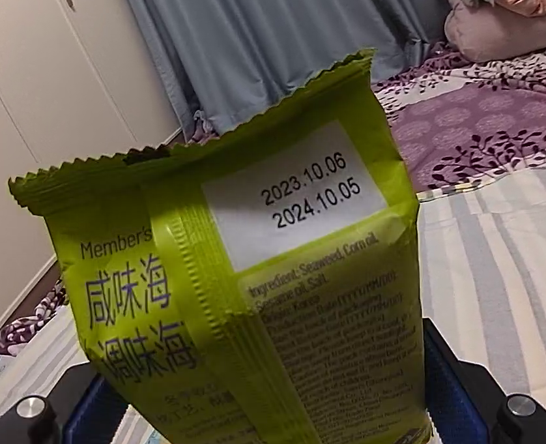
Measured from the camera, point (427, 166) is 30.4 in away.
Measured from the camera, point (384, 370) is 3.3 in away.
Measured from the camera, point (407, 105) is 42.7 in away.
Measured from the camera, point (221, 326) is 2.8 in away.
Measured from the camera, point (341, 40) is 54.3 in away.
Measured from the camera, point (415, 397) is 3.6 in away.
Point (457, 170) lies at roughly 28.0 in from the camera.
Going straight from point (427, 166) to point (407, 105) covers 15.4 in.
